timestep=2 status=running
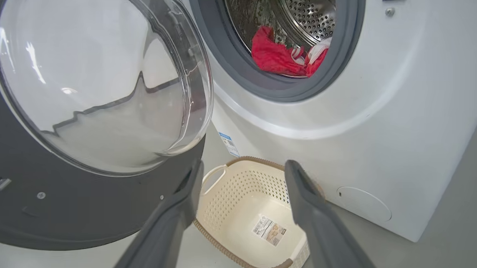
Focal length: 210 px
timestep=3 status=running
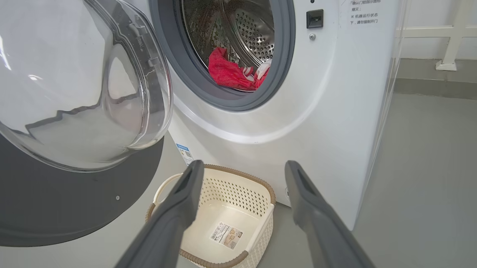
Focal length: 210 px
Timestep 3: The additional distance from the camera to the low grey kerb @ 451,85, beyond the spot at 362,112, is 44.5 centimeters.
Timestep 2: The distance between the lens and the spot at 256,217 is 55.8 centimeters.
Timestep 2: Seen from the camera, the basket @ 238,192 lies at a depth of 60.5 centimeters.
